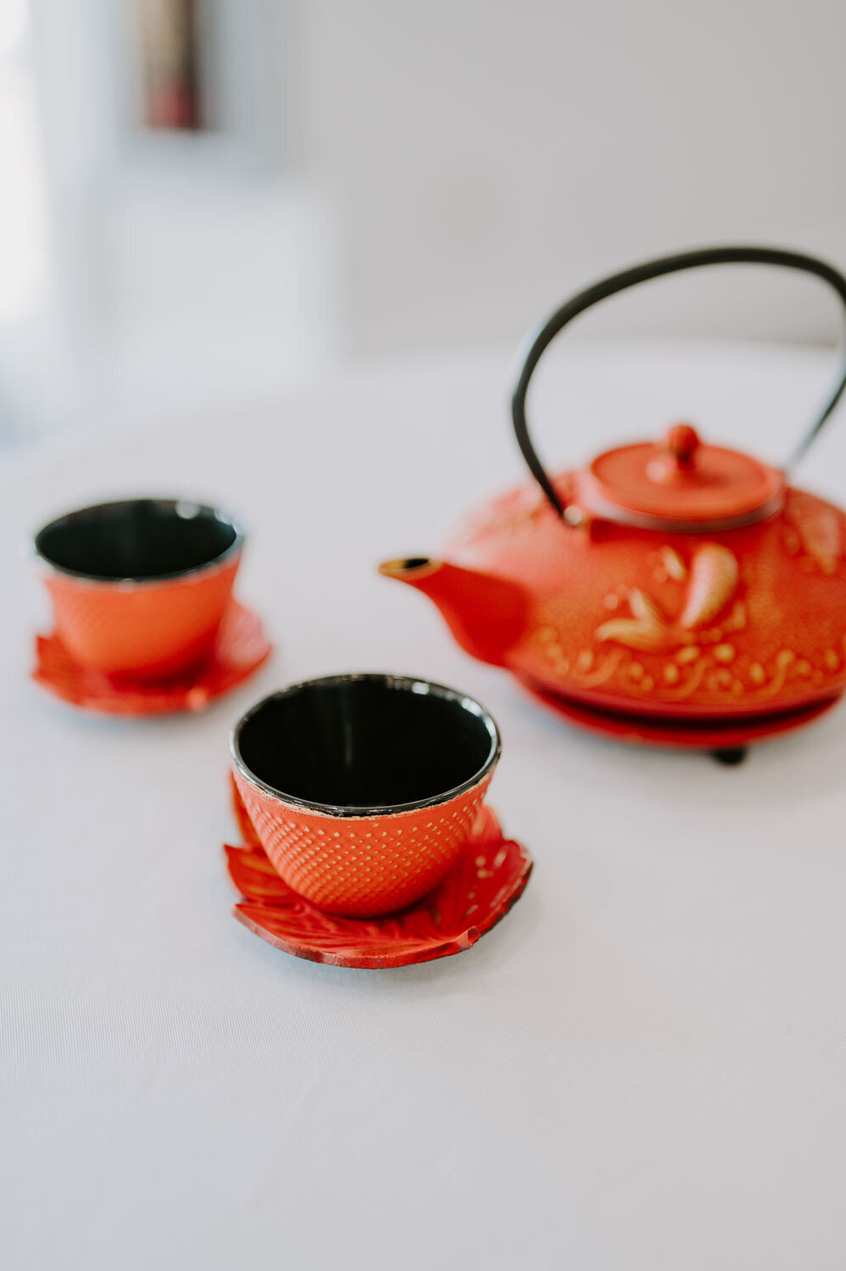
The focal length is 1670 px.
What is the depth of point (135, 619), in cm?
59.7
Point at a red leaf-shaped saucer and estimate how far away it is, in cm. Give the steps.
Position in the image: (396, 932)
Edges: (236, 917), (520, 894)
Span in the image = √((520 − 236)² + (917 − 894)²) = 285 px
Physical span ≈ 8.7 cm
Distance = focal length × physical span ÷ span in the image = 1670 × 8.7 ÷ 285 = 51.0 cm
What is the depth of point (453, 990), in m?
0.492
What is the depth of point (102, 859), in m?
0.542
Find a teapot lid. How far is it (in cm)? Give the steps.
Position in the image: (681, 485)
Edges: (581, 482), (782, 490)
Span in the image = √((782 − 581)² + (490 − 482)²) = 201 px
Physical span ≈ 7.2 cm
Distance = focal length × physical span ÷ span in the image = 1670 × 7.2 ÷ 201 = 59.8 cm
